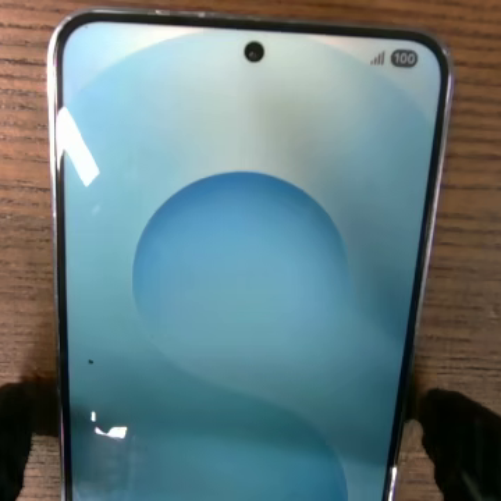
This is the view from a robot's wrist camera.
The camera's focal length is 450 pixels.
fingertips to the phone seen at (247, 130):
5.7 centimeters
